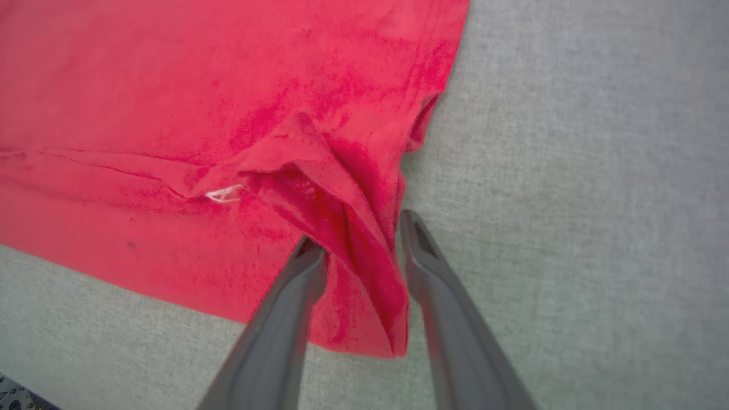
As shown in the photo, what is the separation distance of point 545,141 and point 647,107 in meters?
0.049

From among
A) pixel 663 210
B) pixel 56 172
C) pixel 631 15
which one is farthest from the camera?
pixel 56 172

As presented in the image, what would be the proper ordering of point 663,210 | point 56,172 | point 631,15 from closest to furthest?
point 663,210
point 631,15
point 56,172

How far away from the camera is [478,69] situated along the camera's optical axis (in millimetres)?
130

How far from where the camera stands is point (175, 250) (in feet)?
0.443

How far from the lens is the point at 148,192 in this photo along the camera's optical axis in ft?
0.465

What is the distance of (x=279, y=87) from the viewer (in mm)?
139

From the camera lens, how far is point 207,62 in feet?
0.492

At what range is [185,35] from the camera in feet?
0.505

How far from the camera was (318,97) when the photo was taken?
0.134m

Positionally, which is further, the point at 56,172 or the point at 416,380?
the point at 56,172

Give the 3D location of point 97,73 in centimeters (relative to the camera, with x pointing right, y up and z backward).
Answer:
(-15.9, 7.6, -15.9)

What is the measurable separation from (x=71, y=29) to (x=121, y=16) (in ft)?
0.137

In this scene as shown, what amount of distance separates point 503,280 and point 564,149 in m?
0.062

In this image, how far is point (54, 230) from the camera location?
0.150 meters

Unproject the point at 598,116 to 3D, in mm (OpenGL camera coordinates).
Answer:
(104, 37, -118)

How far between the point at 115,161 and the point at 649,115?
0.259 metres

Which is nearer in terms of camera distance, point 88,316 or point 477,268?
point 477,268

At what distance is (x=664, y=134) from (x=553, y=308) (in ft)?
0.297

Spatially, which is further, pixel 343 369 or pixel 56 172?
pixel 56 172

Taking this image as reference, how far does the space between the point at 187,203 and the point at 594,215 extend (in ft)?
0.607

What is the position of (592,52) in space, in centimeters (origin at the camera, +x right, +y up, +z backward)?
(10.8, 7.0, -12.5)

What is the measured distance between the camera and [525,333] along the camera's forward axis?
0.354 feet
